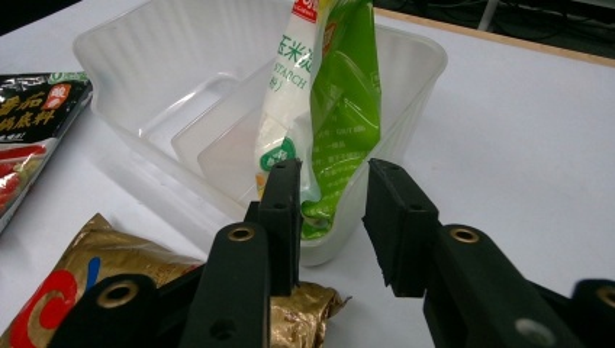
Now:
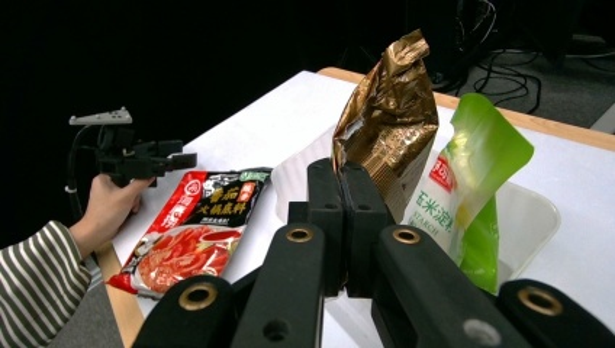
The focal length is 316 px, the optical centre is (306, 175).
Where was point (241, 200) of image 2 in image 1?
[48, 108]
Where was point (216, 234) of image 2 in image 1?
[4, 153]
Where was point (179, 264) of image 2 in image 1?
out of view
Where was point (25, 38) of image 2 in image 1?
out of view
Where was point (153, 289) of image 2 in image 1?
out of view
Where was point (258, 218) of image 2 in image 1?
[81, 130]
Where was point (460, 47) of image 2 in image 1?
out of view
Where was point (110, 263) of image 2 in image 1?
out of view
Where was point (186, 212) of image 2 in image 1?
out of view
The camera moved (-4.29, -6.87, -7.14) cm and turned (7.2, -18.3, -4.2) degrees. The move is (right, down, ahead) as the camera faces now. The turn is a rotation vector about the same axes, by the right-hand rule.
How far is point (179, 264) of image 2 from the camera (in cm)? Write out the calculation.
Same point in image 1: out of view, so can't triangulate
Estimated depth ≈ 35.2 cm
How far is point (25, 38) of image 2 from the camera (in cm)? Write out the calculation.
Same point in image 1: out of view, so can't triangulate
Estimated depth ≈ 83.3 cm
